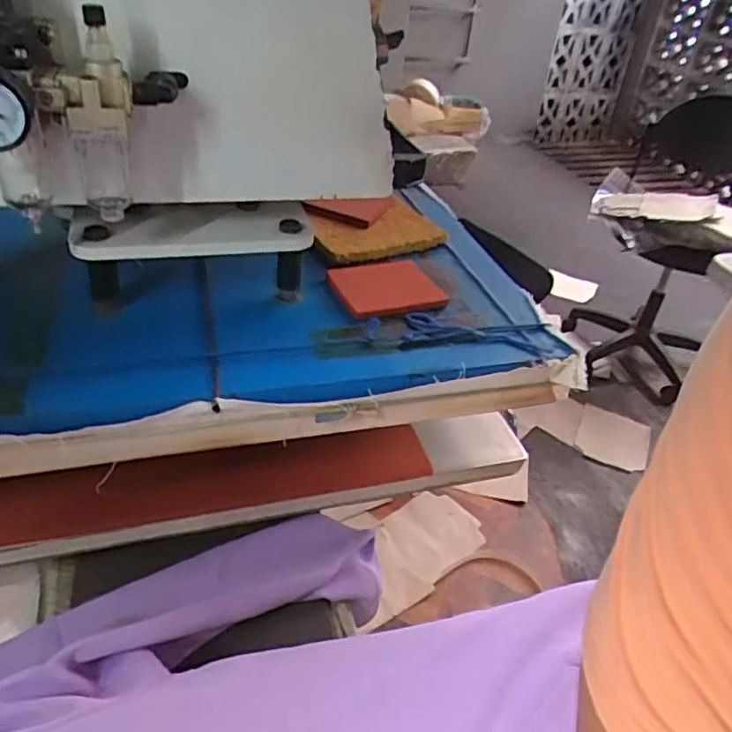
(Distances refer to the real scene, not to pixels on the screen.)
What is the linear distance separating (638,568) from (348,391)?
250 millimetres

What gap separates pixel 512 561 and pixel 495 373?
4.432 feet

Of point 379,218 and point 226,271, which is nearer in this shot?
point 226,271

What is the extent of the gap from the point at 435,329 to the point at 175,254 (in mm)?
220

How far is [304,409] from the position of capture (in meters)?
0.460

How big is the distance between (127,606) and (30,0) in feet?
1.410

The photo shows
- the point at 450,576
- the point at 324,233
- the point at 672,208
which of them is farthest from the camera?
the point at 672,208

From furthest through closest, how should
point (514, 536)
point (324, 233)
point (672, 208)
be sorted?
point (672, 208) > point (514, 536) > point (324, 233)

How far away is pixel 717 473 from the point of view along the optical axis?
0.221m

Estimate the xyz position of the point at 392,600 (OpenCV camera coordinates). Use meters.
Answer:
(0.063, 0.566, 1.486)

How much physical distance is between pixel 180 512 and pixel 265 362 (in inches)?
6.20

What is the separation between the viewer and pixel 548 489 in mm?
1877

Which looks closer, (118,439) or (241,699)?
(241,699)

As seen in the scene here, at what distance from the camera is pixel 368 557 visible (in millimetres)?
641

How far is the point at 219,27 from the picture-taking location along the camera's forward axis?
439mm

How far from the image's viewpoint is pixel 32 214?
409 mm

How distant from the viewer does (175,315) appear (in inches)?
19.74

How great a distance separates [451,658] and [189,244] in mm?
361

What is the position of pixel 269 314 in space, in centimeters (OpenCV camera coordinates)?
(-8.3, -4.4, 52.9)

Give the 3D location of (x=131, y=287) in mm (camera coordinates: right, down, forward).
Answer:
(-191, -64, 501)

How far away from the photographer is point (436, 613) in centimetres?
147.0

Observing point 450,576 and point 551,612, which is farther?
point 450,576

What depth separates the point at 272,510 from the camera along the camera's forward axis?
0.549 metres
